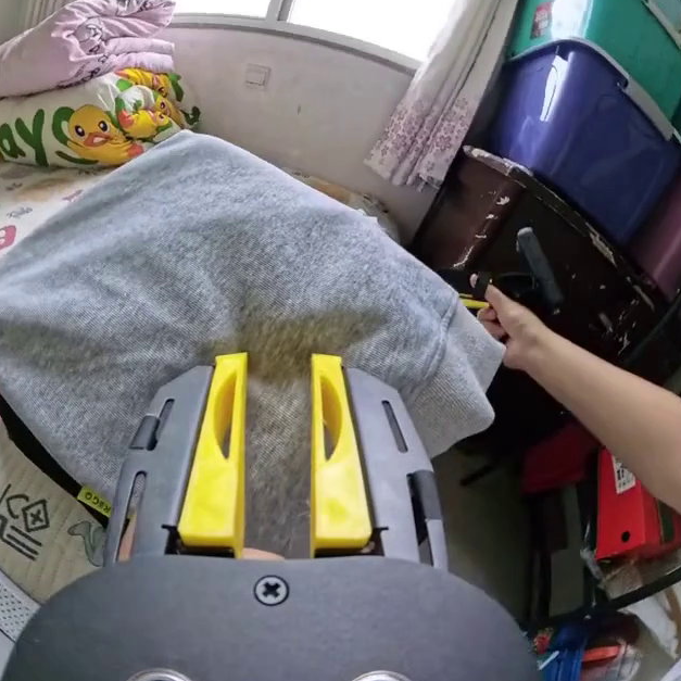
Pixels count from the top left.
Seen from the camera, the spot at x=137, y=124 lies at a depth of 2.5ft.
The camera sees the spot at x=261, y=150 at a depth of 4.3ft.
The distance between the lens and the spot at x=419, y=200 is 4.3ft.
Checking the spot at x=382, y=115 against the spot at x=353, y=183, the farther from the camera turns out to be the spot at x=353, y=183.
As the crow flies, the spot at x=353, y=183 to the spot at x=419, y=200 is 1.0ft.
